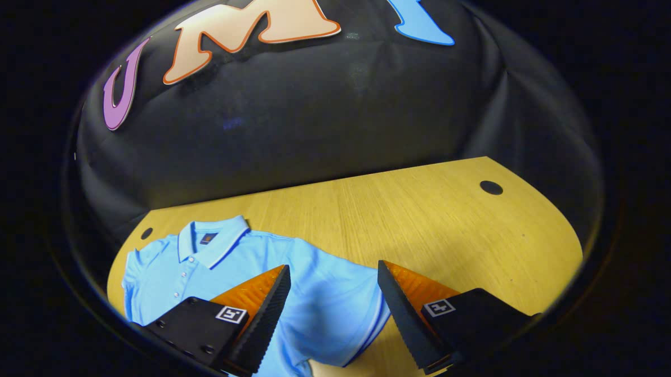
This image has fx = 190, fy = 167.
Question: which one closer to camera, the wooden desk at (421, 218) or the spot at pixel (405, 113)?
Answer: the wooden desk at (421, 218)

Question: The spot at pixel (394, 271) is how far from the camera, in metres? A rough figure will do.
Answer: 0.12m

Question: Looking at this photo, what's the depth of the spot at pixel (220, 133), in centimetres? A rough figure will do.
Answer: 29cm

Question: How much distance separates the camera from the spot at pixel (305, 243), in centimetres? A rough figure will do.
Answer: 24cm

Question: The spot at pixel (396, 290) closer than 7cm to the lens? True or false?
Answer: false

